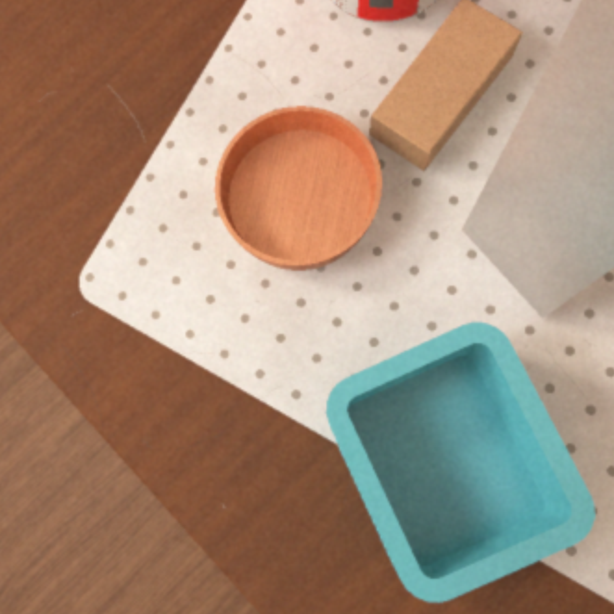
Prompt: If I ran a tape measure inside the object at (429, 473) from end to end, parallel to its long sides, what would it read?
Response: 7.3 centimetres

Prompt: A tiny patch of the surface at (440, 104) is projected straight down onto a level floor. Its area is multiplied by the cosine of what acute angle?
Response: 0°

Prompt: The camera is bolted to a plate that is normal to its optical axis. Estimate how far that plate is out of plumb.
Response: 78°

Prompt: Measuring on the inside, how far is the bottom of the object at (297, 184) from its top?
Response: 1.6 centimetres

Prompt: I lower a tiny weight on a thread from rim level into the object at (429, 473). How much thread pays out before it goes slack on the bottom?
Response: 3.7 centimetres

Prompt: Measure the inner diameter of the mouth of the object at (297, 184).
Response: 7.0 centimetres

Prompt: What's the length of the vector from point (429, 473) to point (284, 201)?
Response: 13.9 centimetres

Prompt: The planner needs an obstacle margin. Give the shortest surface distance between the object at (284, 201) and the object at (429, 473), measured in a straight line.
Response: 5.2 centimetres

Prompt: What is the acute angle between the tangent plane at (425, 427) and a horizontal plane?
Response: 0°

